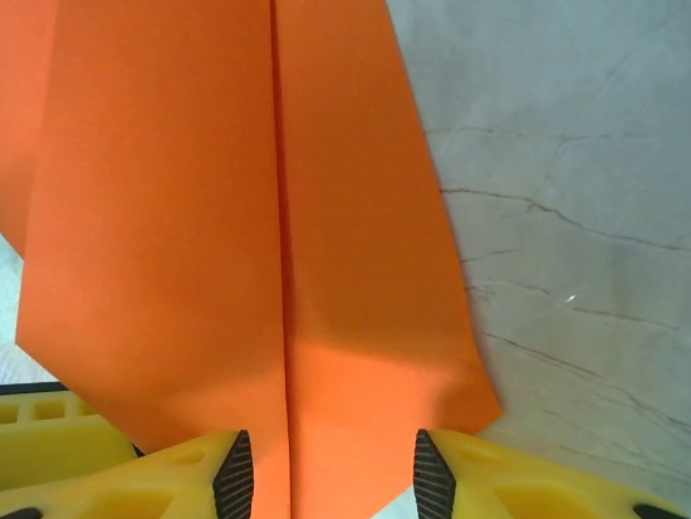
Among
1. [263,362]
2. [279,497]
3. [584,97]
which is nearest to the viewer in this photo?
[584,97]

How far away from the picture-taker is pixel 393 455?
0.106 meters

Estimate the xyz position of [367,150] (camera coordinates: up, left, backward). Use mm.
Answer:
(16, -3, -74)

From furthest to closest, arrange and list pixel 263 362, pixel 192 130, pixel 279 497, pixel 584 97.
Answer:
pixel 279 497 > pixel 263 362 > pixel 192 130 > pixel 584 97

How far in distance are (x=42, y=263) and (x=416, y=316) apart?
7.1 cm

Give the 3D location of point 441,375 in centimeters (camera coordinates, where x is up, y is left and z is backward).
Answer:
(-2.1, -1.7, -8.8)

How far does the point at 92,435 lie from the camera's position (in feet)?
0.403

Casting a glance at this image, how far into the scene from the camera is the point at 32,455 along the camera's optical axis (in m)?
0.117

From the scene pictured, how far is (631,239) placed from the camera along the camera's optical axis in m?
0.062

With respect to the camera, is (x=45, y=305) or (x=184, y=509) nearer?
(x=184, y=509)

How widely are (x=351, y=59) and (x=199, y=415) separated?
85 mm

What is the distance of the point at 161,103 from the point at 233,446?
0.190ft

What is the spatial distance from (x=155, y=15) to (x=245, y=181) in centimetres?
2.9

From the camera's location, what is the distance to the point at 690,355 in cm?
6.4

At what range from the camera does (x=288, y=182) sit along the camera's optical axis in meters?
0.082

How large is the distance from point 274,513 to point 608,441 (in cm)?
9.2

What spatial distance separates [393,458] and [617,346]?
0.056 m

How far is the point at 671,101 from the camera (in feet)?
0.175

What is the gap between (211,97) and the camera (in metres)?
0.079

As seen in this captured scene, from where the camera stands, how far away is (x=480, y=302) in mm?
79

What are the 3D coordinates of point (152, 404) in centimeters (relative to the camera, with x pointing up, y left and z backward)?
(-3.3, 4.4, -10.9)

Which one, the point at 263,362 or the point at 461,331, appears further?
the point at 263,362
